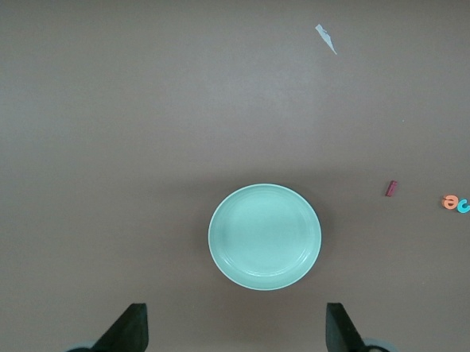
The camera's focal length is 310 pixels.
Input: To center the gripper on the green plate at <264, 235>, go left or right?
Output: right
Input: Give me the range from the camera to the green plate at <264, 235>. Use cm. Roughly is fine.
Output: 56 centimetres
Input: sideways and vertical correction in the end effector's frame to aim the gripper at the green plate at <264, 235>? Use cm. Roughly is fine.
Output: right 2 centimetres, down 5 centimetres
